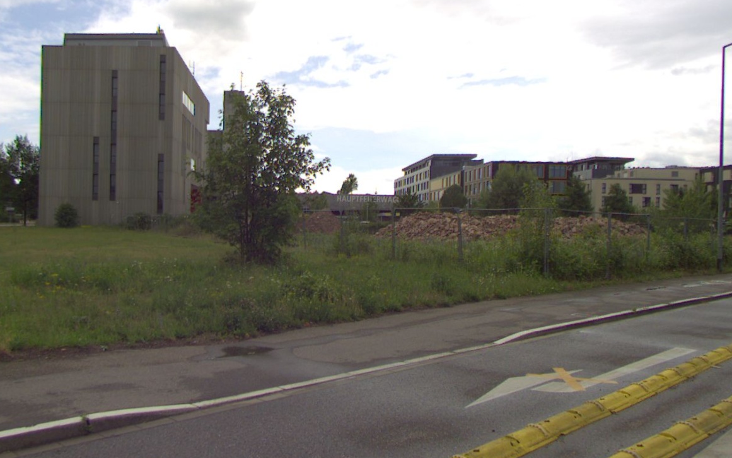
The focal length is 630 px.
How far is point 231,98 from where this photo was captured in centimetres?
1836

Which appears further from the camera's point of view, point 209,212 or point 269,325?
point 209,212

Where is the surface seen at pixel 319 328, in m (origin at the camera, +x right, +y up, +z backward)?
(-0.69, -1.39, -9.13)

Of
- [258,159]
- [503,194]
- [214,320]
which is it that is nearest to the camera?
[214,320]

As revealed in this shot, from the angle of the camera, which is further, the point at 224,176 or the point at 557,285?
the point at 224,176

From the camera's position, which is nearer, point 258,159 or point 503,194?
point 258,159

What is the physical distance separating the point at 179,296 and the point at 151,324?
1260 millimetres

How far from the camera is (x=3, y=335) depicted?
611 centimetres

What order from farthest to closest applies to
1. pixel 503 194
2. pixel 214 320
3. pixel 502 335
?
pixel 503 194, pixel 502 335, pixel 214 320

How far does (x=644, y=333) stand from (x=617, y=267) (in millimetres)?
10301

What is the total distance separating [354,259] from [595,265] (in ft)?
24.0

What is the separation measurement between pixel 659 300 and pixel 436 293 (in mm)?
5309

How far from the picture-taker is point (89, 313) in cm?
804

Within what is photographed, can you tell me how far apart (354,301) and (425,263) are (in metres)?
10.6

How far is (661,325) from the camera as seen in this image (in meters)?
11.1

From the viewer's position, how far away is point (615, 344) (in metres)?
9.13

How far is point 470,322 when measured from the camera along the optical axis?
10176 mm

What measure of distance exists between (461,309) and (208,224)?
8.62m

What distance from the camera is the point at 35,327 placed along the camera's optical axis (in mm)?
7233

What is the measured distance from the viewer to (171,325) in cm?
807

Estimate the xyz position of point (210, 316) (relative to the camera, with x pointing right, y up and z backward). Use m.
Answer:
(-2.18, -1.19, -8.58)

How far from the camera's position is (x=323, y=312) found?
31.9 ft

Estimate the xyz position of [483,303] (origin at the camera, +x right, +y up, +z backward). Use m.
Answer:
(2.18, -1.37, -12.45)
